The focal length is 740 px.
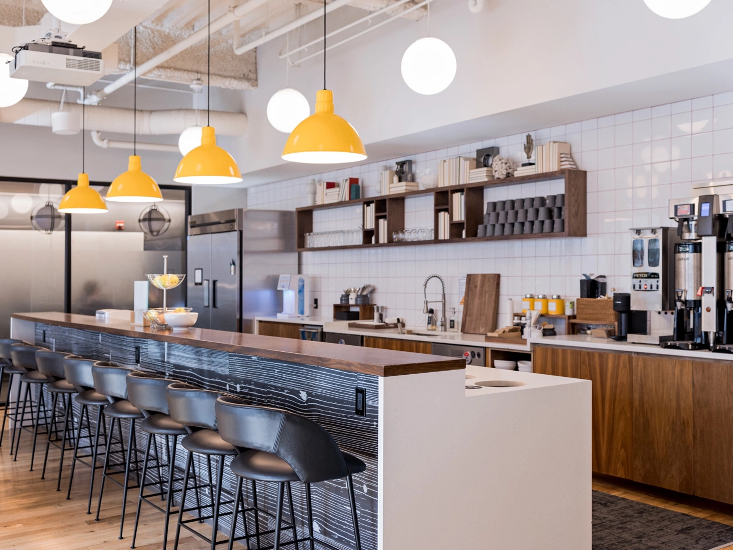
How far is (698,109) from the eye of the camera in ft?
15.0

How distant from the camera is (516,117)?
5.19m

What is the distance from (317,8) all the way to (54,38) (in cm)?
245

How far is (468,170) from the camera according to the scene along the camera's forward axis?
5944 mm

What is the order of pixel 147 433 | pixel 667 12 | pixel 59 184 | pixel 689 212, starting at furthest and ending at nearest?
1. pixel 59 184
2. pixel 147 433
3. pixel 689 212
4. pixel 667 12

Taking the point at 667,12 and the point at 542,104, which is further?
the point at 542,104

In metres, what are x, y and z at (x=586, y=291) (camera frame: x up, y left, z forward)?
(-0.12, -1.54, 5.14)

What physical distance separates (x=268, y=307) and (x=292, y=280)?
1.46 ft

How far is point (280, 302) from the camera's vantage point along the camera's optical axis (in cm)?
823

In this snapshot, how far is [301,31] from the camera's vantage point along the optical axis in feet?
22.7

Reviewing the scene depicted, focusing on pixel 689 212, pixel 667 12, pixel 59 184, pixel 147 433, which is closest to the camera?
pixel 667 12

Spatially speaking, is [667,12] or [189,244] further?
[189,244]

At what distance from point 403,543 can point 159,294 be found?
7.06 metres

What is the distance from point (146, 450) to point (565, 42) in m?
3.51

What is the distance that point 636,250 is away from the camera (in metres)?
4.52

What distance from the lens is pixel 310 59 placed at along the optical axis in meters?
6.89

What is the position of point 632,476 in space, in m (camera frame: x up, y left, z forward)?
(-1.20, -1.58, 4.37)

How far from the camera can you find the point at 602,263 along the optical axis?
5.17 meters

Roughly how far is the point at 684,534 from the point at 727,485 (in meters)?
0.39

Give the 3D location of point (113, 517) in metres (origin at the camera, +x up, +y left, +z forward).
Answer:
(-1.35, 1.41, 4.14)

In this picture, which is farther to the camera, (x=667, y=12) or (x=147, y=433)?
(x=147, y=433)

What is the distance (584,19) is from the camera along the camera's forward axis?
4.55 metres

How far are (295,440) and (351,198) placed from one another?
4824 millimetres
